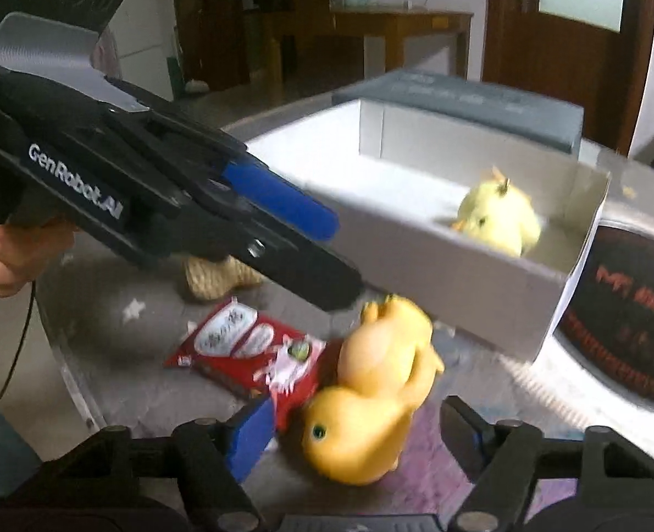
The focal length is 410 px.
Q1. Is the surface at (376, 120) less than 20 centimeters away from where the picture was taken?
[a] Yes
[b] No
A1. b

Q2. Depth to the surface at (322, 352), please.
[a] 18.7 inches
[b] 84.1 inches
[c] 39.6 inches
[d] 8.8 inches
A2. d

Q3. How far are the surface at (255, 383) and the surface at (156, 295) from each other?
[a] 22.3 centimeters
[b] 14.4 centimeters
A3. b

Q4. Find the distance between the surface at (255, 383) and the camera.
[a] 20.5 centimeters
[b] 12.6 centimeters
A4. a

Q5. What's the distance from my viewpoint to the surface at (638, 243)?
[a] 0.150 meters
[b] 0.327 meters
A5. b

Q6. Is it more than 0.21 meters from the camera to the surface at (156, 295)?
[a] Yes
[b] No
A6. a

